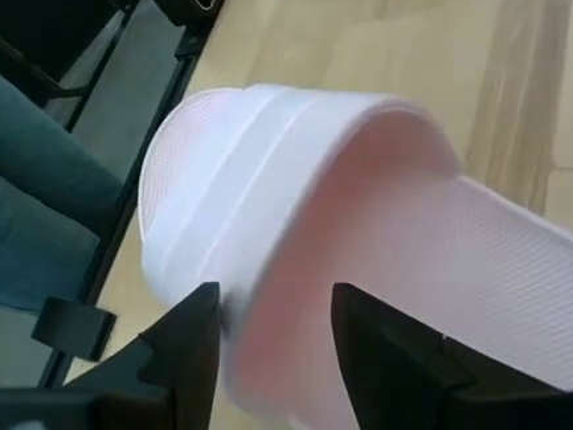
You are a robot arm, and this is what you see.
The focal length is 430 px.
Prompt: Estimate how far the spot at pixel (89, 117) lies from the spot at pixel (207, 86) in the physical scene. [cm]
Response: 189.6 centimetres.

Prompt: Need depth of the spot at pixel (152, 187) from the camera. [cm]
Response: 18.0 centimetres.

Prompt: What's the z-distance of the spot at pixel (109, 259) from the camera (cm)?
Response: 22.9 centimetres.

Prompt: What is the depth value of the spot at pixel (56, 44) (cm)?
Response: 206.7 centimetres.

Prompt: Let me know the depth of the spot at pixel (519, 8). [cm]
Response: 18.7 centimetres.

